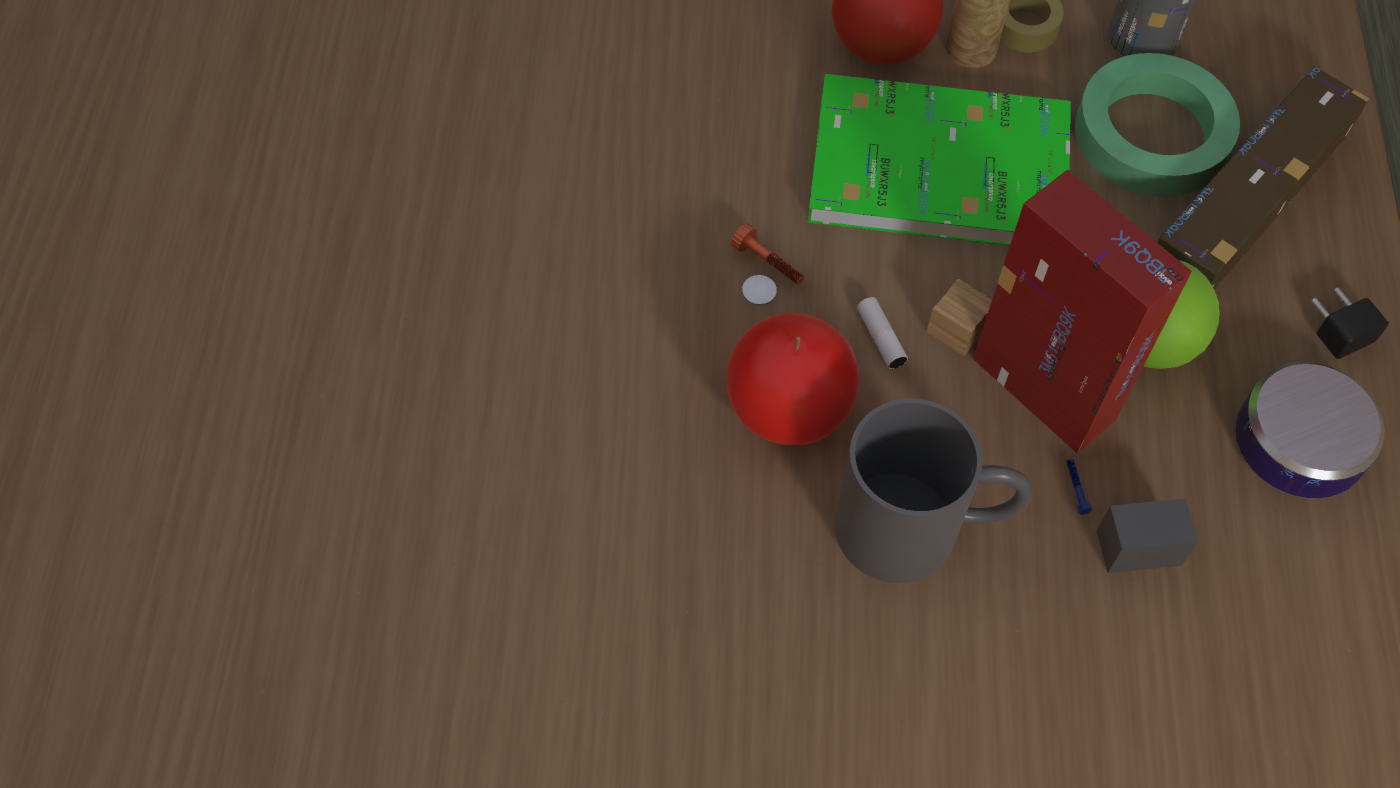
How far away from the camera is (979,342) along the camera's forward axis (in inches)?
40.95

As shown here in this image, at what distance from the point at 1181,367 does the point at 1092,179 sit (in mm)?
160

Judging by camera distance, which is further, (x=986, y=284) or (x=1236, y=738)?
(x=986, y=284)

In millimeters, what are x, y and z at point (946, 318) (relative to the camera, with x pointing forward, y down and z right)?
(1043, -49, 161)

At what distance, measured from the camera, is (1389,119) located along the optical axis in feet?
5.923

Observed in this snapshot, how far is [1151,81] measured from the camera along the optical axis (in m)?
1.165

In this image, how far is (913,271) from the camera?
109.5cm

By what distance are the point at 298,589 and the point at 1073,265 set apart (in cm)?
50.0

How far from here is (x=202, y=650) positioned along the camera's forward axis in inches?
37.41

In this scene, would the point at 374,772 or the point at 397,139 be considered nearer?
the point at 374,772

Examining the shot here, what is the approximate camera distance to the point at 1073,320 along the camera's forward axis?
3.083ft

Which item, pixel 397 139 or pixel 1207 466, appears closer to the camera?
pixel 1207 466

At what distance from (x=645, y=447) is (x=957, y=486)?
200 millimetres

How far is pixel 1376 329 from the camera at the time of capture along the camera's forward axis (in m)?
1.050

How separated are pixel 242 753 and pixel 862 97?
612 mm

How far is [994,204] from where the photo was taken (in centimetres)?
110.3

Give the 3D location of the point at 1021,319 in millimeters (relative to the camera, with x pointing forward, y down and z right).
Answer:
(984, -46, 198)
